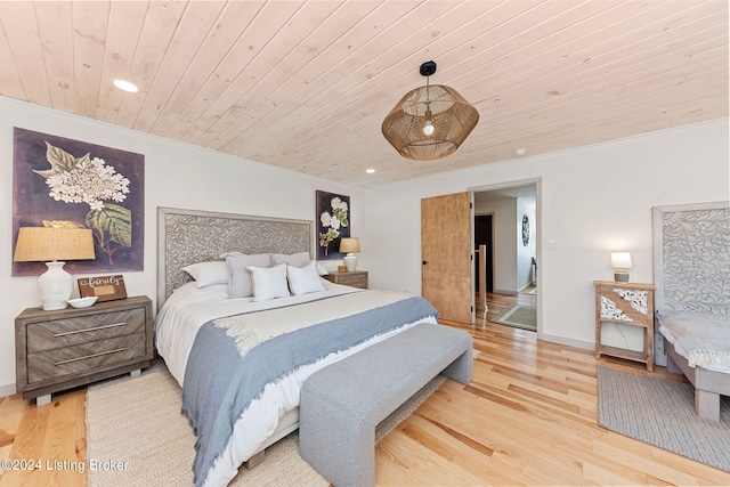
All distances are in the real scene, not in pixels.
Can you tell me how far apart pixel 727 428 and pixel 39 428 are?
14.4ft

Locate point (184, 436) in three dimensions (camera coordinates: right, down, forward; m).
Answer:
(-1.13, 1.20, 1.67)

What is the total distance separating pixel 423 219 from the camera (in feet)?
14.5

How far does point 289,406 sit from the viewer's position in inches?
57.7

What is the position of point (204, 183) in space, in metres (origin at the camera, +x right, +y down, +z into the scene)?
(-1.88, -0.71, 3.14)

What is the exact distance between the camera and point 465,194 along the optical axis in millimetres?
3959

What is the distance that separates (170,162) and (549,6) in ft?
11.1

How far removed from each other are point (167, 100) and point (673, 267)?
4760 millimetres

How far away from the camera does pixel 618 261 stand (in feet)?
8.93

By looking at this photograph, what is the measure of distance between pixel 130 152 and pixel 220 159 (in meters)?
0.85

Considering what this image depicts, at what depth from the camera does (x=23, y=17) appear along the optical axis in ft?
4.36

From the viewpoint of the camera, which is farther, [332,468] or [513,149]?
[513,149]

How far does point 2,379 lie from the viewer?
6.85 feet

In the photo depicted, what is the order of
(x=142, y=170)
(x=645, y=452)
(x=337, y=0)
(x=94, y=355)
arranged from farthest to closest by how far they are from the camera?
1. (x=142, y=170)
2. (x=94, y=355)
3. (x=645, y=452)
4. (x=337, y=0)

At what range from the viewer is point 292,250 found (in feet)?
13.0

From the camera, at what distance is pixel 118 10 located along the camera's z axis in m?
1.29

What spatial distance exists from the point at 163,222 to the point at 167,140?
0.88m

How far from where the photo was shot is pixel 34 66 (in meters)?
1.70

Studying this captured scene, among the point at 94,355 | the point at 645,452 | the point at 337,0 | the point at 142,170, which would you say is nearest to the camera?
the point at 337,0

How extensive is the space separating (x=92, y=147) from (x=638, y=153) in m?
5.31

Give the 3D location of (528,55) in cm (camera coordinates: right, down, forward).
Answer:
(97, -112, 159)

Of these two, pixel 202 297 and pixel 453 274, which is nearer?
pixel 202 297
